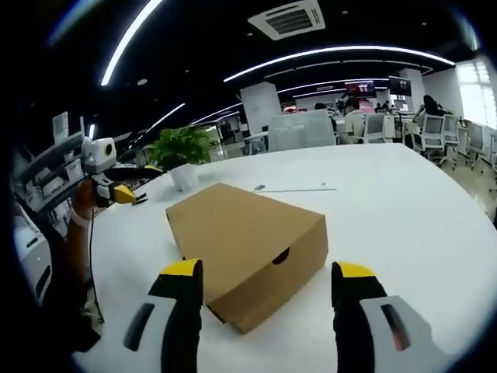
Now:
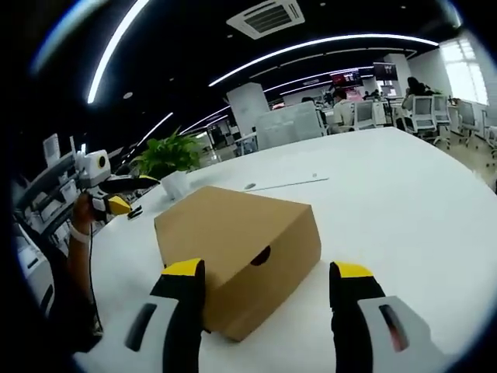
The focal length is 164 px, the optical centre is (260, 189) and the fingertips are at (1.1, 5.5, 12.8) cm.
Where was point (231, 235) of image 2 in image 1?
[249, 236]
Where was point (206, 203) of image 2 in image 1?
[219, 201]
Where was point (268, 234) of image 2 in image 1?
[285, 238]
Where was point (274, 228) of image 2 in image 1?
[289, 235]
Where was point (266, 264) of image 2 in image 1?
[282, 264]
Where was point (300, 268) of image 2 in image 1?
[307, 271]
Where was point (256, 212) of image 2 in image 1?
[273, 216]
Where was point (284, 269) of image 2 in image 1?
[295, 270]
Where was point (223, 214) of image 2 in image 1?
[239, 214]
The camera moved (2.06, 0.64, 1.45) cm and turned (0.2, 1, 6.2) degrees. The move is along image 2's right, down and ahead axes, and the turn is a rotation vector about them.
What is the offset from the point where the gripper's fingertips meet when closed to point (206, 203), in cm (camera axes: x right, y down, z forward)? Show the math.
In image 1: (219, 201)
Lens distortion: too large to triangulate
Depth ≈ 28.0 cm
Right of the camera ≈ -9.7 cm
Down from the camera ≈ 2.5 cm
Offset = (right, down, depth) - fingertips = (-9.7, 2.5, 28.0) - (1.1, 5.5, 12.8) = (-10.8, -3.0, 15.2) cm
Is that point where the fingertips would close? no
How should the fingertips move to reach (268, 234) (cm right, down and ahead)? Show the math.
In image 1: (285, 238)
Lens distortion: too large to triangulate
Depth ≈ 14.5 cm
Right of the camera = (x - centre x) * depth / focal length = (268 - 260) * 14.5 / 164 = 0.7 cm
Down from the camera = (y - centre y) * depth / focal length = (234 - 189) * 14.5 / 164 = 4.0 cm
Offset = (right, down, depth) - fingertips = (0.7, 4.0, 14.5) - (1.1, 5.5, 12.8) = (-0.4, -1.5, 1.7) cm
Is that point where the fingertips would close? no
